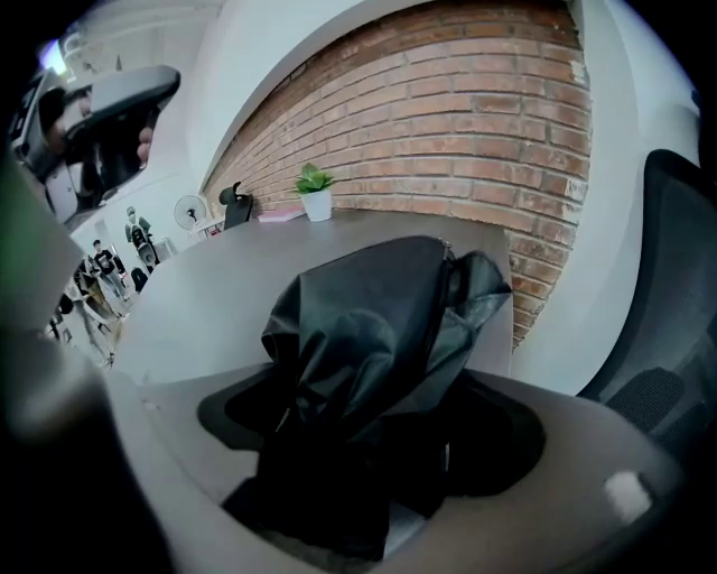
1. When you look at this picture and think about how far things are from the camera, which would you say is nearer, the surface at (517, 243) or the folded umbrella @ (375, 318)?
The folded umbrella @ (375, 318).
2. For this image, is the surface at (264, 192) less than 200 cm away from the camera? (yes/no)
Yes.
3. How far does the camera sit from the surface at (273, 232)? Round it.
50 cm.
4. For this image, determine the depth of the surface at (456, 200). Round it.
41 cm.
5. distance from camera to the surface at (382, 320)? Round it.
8 cm.
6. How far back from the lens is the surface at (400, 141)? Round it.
41 cm.
